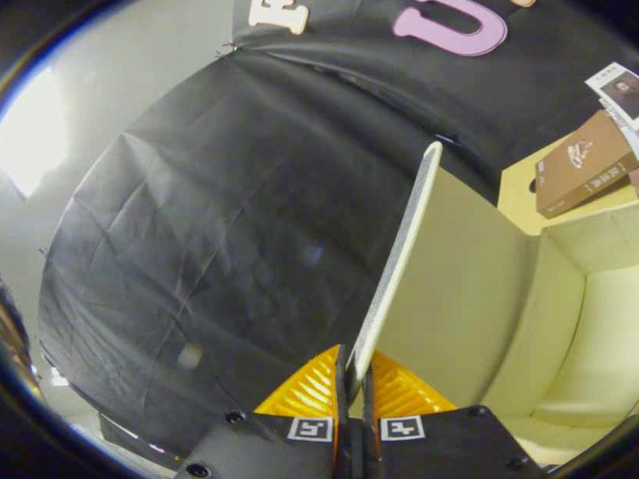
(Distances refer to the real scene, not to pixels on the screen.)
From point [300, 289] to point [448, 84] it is 87.0 centimeters.
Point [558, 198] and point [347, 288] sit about 55.6 centimeters from each other.
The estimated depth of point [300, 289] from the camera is 63.7 centimeters.
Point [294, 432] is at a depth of 5.6 centimeters.
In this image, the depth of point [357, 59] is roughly 70.6 centimeters.
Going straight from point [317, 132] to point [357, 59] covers 39.6 centimeters.
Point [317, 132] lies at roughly 75.0 centimeters from the camera.
